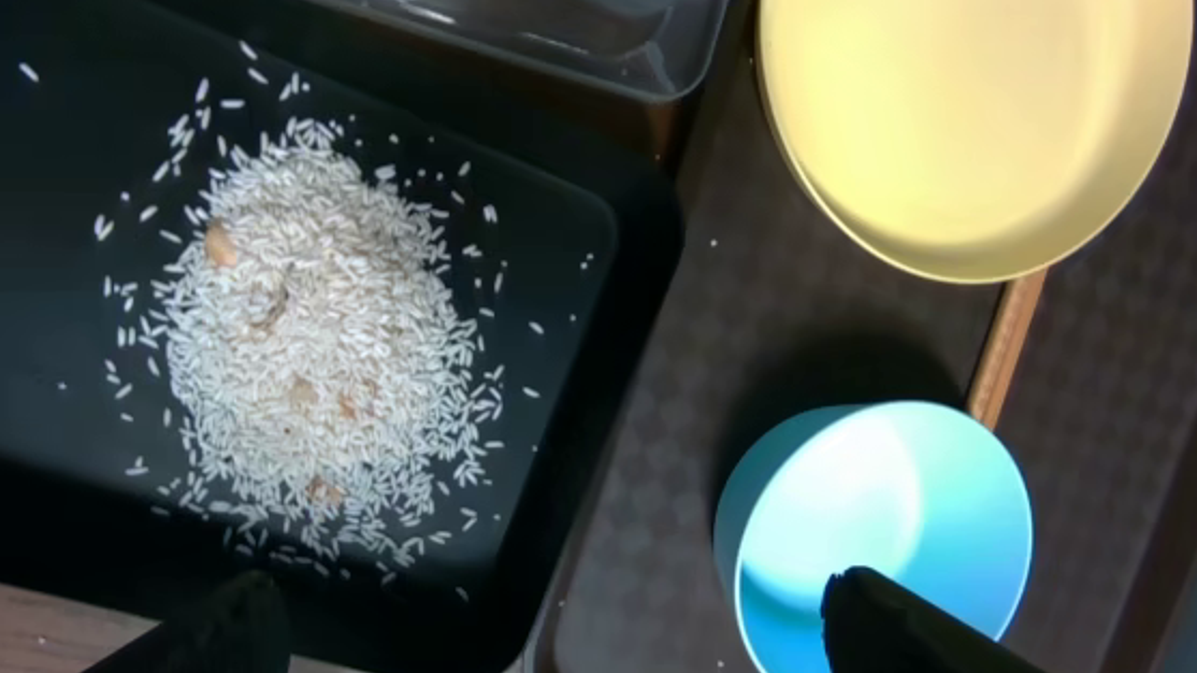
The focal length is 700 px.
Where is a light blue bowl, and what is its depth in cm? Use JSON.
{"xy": [877, 487], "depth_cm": 29.6}
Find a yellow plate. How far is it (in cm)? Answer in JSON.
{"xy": [972, 89], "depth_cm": 27.9}
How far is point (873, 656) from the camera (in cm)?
8.3
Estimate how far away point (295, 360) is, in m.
0.24
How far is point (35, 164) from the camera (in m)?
0.22
